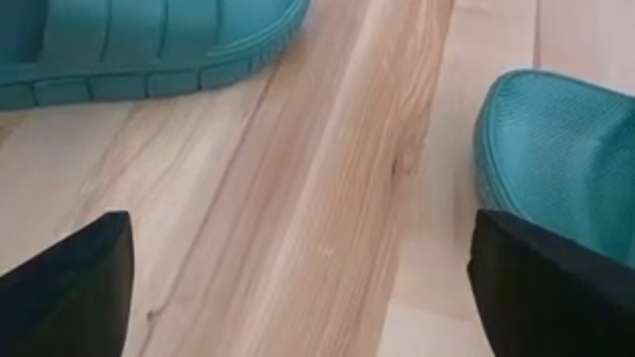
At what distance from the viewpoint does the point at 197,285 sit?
24.0 cm

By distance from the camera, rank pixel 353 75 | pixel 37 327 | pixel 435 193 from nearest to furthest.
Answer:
pixel 37 327, pixel 435 193, pixel 353 75

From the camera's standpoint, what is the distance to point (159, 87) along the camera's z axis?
11.54 inches

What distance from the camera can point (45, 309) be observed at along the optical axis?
0.069m

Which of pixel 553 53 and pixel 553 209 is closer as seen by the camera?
pixel 553 209

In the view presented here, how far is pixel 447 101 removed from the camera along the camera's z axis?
1.035 feet

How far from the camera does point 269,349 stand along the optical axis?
22.8cm

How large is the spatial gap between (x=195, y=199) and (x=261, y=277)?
45 millimetres

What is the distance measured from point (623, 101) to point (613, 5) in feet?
0.381

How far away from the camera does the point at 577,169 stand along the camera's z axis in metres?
0.271

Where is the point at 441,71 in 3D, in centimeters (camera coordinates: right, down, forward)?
(6.1, -5.4, 32.9)

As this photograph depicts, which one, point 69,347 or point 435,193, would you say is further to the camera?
point 435,193

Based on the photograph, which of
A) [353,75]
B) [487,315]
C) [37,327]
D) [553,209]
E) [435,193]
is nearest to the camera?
[37,327]

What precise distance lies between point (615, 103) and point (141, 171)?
0.667 ft

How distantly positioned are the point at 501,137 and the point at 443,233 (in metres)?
0.044

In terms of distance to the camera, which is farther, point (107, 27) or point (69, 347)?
point (107, 27)

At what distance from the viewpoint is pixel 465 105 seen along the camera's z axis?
314mm

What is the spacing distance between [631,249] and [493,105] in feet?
0.252

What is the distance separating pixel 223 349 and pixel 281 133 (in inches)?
4.12

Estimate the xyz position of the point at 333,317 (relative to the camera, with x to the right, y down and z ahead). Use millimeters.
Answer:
(5, 49, 238)

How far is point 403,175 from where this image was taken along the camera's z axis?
283 mm

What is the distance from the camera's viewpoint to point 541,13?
0.366 m

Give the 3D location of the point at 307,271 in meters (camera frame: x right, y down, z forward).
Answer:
(-0.004, 0.035, 0.249)
